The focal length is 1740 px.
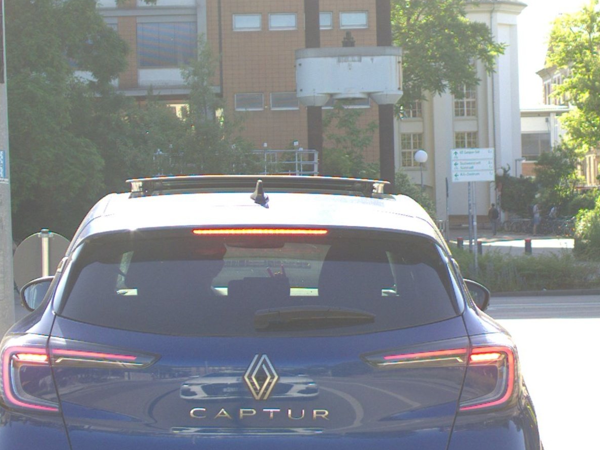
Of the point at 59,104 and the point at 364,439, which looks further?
the point at 59,104

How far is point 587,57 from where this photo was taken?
7886 cm

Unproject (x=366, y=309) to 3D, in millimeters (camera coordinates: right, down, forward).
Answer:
(188, 239, 4953)

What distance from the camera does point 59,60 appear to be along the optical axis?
177ft

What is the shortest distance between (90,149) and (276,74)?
26.6m

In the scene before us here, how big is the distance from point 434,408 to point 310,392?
1.18 ft

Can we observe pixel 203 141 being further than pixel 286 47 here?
No

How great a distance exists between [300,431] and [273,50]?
75.1 metres

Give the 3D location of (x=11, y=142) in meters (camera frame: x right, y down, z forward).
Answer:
(-8.80, -2.49, 53.30)

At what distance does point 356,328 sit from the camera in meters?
4.97

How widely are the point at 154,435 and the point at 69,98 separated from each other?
48.7 metres

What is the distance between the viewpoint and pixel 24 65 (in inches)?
2104

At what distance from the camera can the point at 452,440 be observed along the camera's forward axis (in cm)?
493

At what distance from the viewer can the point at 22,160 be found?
53.3 metres

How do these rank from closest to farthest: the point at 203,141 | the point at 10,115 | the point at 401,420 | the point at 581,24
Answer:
1. the point at 401,420
2. the point at 203,141
3. the point at 10,115
4. the point at 581,24

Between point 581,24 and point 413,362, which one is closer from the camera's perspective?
point 413,362

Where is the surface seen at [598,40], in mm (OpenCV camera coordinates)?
(13439, -8249, 78098)

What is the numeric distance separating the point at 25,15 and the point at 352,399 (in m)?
50.6

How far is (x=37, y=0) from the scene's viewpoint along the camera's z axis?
54.3m

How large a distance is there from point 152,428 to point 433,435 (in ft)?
2.61

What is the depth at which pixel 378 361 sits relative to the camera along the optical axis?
4937 mm

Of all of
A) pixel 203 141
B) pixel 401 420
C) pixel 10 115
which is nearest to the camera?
pixel 401 420

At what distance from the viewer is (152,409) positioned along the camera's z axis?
4858mm
